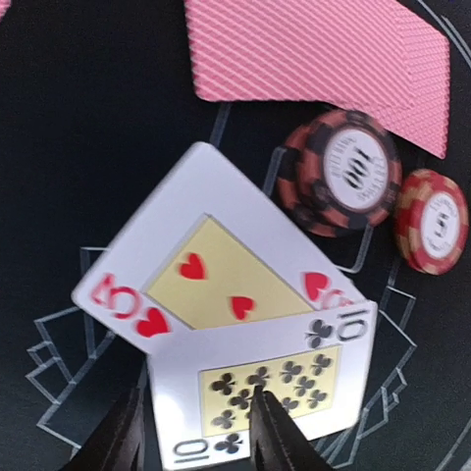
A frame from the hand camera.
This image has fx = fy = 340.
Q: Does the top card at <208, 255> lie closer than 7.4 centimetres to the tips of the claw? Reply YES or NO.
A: YES.
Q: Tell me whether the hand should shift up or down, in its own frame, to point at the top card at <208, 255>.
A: Up.
